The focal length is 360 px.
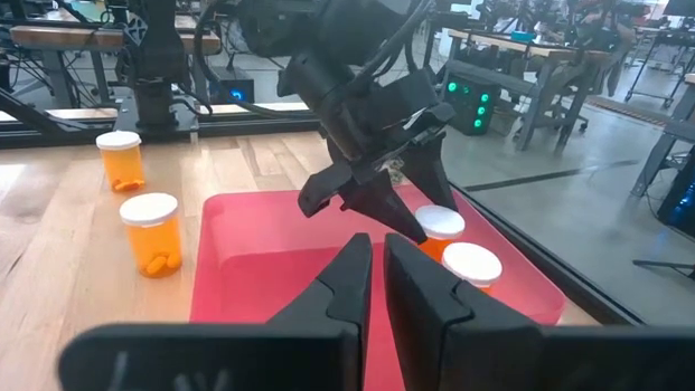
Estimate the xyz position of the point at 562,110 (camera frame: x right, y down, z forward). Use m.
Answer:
(2.207, -0.880, 3.692)

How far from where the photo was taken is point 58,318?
10.78 inches

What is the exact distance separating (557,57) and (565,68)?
309 mm

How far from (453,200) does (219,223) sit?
0.745 feet

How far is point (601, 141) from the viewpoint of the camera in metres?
3.77

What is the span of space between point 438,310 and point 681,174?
3083mm

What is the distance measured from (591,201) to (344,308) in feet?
9.84

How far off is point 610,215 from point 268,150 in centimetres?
260.8

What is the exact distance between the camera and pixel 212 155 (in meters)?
0.55

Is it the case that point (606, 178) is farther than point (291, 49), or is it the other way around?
point (606, 178)

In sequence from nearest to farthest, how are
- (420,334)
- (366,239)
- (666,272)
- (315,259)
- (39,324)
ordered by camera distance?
1. (420,334)
2. (366,239)
3. (39,324)
4. (315,259)
5. (666,272)

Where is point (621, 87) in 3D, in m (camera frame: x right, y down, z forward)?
(3.395, -1.337, 4.441)

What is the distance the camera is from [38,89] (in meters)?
1.97

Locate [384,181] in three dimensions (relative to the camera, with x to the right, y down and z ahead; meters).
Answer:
(0.032, -0.012, 0.320)

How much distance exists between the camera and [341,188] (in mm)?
309

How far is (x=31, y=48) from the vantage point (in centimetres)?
140.8

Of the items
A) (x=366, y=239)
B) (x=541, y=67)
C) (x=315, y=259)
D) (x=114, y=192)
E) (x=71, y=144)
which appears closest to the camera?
(x=366, y=239)

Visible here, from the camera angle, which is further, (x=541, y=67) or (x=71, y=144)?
(x=541, y=67)

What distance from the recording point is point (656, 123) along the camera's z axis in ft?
14.17

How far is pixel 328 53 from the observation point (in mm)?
323

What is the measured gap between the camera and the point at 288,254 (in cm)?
36.8

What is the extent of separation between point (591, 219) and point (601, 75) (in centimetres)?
203.0

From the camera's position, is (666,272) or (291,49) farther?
(666,272)
